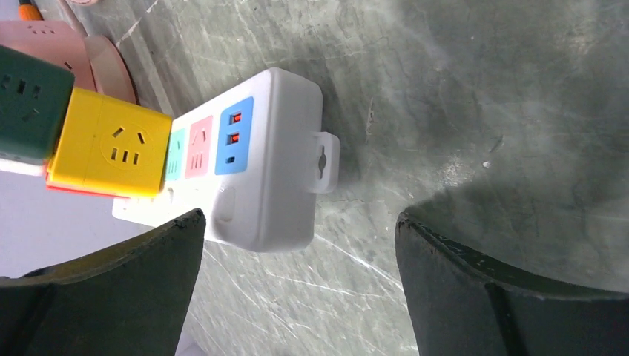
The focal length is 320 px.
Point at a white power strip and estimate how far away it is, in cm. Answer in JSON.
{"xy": [252, 162], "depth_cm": 13.6}
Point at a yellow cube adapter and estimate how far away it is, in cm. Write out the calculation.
Position in the image: (110, 155)
Opposite edges: (100, 193), (126, 102)
Size in pixels = √((126 - 100)² + (193 - 102)²) = 95 px
Real size ≈ 6.0 cm
Distance = focal length · real size / size in pixels = 320 · 6.0 / 95 = 20.2 cm
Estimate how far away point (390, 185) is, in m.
0.148
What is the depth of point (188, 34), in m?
0.218
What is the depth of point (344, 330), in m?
0.224
